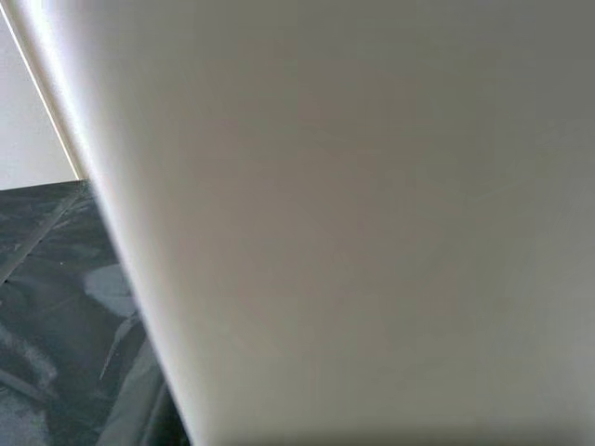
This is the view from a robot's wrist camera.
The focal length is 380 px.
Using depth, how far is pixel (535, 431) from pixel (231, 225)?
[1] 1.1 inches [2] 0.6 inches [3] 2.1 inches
[3]
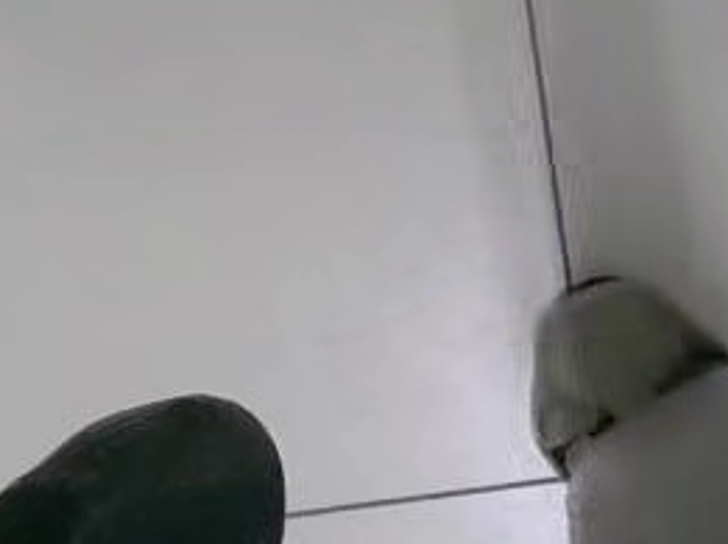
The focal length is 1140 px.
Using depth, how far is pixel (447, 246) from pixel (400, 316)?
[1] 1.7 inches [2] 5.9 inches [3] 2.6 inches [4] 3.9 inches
[1]
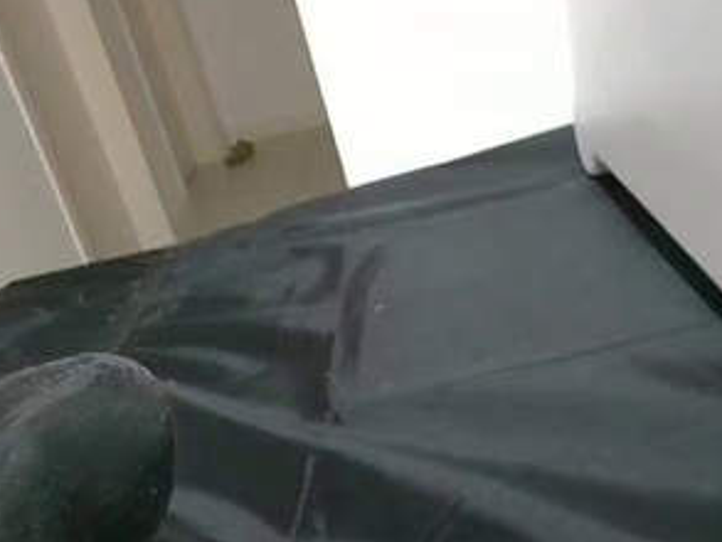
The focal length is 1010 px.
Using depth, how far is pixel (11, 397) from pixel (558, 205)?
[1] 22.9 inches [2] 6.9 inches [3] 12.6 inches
[1]
